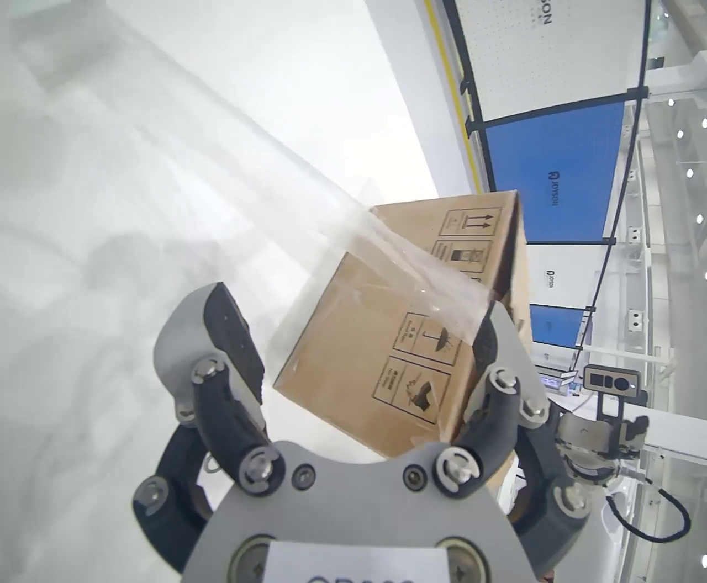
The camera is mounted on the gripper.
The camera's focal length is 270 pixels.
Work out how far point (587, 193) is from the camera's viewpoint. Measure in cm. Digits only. 225.8
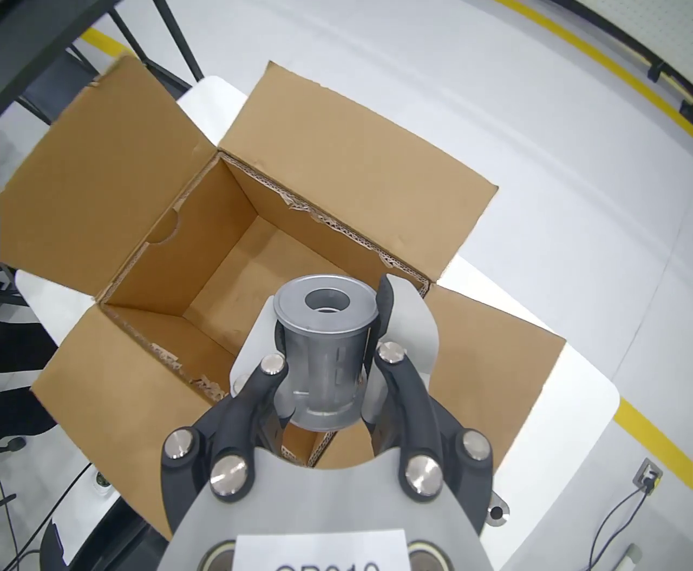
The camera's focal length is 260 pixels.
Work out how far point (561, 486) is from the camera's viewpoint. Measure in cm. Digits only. 37.4
